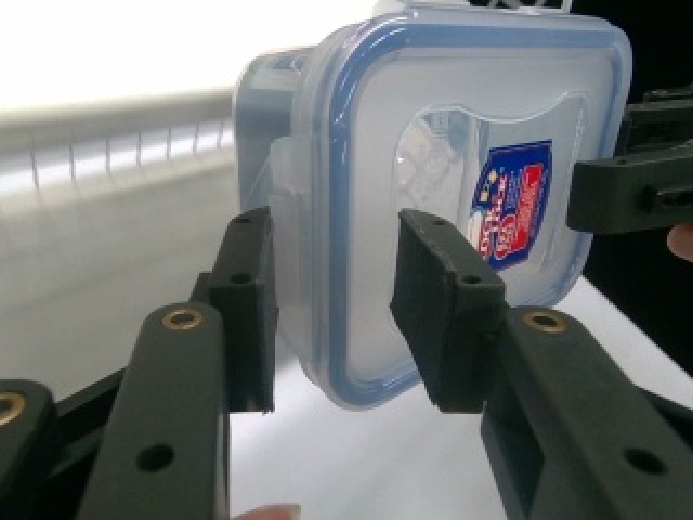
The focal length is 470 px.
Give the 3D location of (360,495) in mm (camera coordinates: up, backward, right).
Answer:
(-149, -299, 8)

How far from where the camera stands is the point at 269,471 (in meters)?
0.282

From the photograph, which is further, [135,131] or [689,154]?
[135,131]

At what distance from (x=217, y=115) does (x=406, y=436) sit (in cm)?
31.9

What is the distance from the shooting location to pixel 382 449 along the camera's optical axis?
0.325 meters

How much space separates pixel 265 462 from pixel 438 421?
141mm

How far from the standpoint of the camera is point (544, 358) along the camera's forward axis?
0.224 ft

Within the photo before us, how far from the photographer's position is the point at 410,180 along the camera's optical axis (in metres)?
0.129

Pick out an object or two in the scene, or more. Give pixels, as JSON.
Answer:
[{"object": "box", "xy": [453, 196]}]

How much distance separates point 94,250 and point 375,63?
27.1 centimetres

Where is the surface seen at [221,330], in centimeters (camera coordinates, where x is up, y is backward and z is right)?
(-1.1, -7.1, -1.9)

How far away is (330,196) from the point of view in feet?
0.338

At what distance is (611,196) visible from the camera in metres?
0.146

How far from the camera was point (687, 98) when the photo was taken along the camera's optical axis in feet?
0.663

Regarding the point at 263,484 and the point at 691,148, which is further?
the point at 263,484

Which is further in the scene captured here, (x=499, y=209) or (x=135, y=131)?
(x=135, y=131)

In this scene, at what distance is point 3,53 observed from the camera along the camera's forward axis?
12.82 inches
